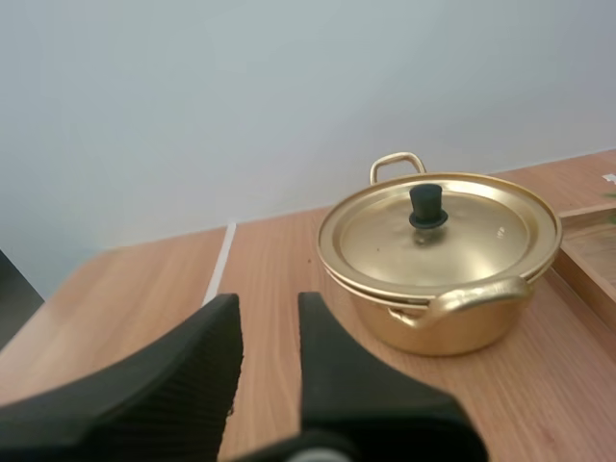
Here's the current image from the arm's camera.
Which is farther from the spot the photo was taken from, the lid knob @ column 425, row 205 or point column 238, row 149?
(a) the lid knob @ column 425, row 205 (b) point column 238, row 149

(b)

Say the depth of point column 251, row 354.
(a) 30.5cm (b) 59.4cm

(a)

So how far away from us is point column 438, row 100 in this picture?
(a) 43.4cm (b) 66.6cm

(a)

By how much does the camera's distance to point column 151, row 173 exceed its distance to point column 305, row 288?
(a) 21.0cm (b) 5.4cm (c) 10.7cm

(c)

how far is it point column 178, row 150 to point column 238, row 149
(a) 5.2cm (b) 7.3cm (c) 10.2cm (d) 3.7cm

(b)

